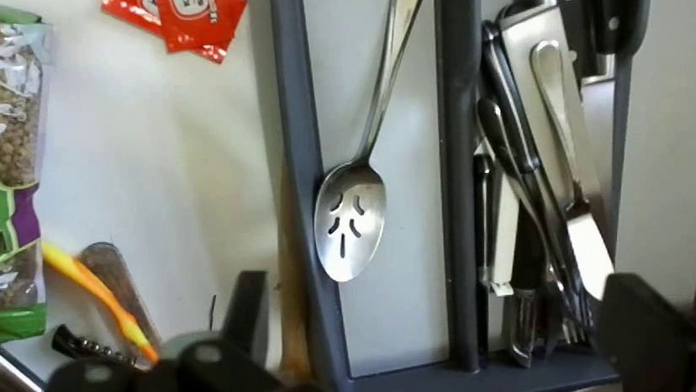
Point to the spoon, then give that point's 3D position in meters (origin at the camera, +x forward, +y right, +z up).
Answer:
[350,219], at (0.419, 0.002, -0.016)

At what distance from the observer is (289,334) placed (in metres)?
0.460

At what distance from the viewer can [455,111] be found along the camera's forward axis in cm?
41.2

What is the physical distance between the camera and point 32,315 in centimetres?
39.2

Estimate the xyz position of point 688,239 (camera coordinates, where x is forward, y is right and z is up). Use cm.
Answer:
(49.0, 26.1, -3.4)

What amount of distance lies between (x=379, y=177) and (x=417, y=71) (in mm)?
72

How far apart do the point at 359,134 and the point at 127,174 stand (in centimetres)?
15.8

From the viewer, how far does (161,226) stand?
42.6 cm

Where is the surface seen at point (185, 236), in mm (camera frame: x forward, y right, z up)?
(431, -116, -29)

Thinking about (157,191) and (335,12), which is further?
(157,191)

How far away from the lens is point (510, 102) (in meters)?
0.401

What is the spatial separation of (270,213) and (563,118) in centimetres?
20.6

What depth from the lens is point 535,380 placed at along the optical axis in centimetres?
46.9

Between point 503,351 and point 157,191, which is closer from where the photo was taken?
point 157,191

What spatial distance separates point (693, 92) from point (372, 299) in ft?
0.874

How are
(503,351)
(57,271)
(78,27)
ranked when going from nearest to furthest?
(78,27)
(57,271)
(503,351)

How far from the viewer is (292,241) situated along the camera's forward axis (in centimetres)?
42.9

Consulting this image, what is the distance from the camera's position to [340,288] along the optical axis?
1.495 feet
